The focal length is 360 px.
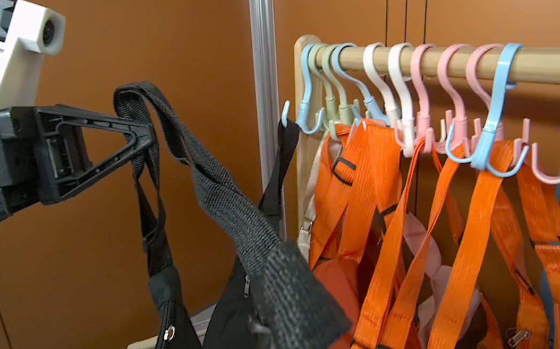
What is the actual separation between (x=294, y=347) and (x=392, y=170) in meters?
0.39

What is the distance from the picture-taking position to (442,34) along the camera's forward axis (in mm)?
554

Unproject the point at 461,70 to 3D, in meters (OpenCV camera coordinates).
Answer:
(0.179, -0.097, 0.346)

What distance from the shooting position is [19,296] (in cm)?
67.0

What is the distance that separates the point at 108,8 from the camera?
0.65 metres

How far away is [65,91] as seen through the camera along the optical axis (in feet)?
2.09

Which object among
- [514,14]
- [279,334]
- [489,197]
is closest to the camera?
[279,334]

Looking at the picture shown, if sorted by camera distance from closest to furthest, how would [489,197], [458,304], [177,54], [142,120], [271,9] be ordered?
[142,120] < [489,197] < [458,304] < [177,54] < [271,9]

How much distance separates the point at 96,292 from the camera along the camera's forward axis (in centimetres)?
76.0

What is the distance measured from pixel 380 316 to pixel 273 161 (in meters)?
0.59

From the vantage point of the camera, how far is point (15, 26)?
254mm

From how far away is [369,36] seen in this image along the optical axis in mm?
656

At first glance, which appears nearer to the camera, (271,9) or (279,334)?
(279,334)

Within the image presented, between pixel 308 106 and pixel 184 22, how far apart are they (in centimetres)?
37.8

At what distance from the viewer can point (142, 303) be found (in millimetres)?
834

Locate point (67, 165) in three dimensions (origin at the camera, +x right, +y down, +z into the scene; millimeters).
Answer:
(-162, -7, 273)

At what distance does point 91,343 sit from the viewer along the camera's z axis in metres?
0.78

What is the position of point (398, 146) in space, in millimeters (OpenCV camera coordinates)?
(146, -33, 439)

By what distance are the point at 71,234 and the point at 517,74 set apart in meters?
0.75

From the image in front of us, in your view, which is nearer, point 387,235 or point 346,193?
point 387,235

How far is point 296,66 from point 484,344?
49.5cm

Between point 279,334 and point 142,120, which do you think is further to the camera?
point 142,120

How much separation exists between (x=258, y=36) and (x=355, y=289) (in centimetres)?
60.3
